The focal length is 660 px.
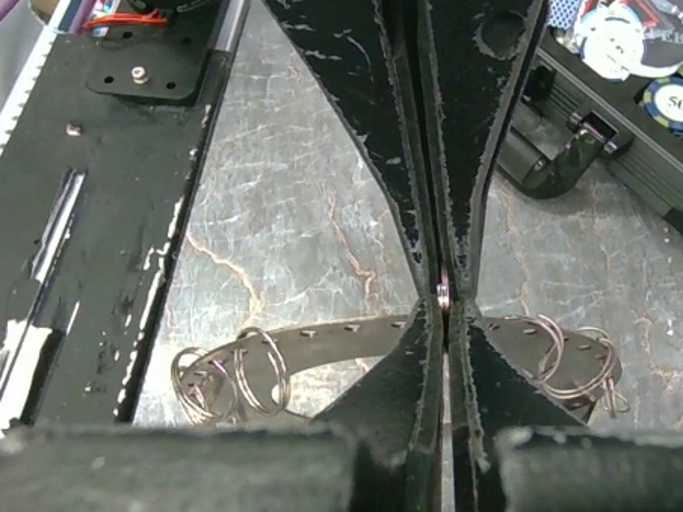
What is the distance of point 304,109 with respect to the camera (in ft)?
1.439

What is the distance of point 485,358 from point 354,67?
5.2 centimetres

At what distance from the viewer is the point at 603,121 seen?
0.356 metres

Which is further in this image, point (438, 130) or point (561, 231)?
point (561, 231)

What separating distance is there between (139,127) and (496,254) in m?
0.239

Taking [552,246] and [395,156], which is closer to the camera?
[395,156]

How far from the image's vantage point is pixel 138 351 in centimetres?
37.3

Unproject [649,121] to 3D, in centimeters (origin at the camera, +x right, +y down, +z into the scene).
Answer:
(17.4, -7.7, 34.6)

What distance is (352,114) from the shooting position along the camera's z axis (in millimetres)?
117

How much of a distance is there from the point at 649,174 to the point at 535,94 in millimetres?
87

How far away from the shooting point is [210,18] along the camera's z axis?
46.7cm

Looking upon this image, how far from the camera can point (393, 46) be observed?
0.105 m

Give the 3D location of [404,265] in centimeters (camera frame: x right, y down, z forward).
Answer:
(3.8, 0.5, 38.3)

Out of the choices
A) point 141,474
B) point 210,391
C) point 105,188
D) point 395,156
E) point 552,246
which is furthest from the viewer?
point 105,188

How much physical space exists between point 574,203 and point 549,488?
1.272 feet

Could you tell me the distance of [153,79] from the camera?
0.446 meters

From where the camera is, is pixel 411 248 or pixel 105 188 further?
pixel 105 188

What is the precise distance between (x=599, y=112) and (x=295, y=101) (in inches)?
7.80

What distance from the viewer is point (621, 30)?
1.219ft

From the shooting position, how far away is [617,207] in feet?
1.272

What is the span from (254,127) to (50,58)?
0.147 metres

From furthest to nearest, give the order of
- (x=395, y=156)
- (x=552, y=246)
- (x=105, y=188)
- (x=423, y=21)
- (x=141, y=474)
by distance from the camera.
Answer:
(x=105, y=188) → (x=552, y=246) → (x=395, y=156) → (x=423, y=21) → (x=141, y=474)

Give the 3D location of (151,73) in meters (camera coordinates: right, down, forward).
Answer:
(-0.121, -0.120, 0.448)
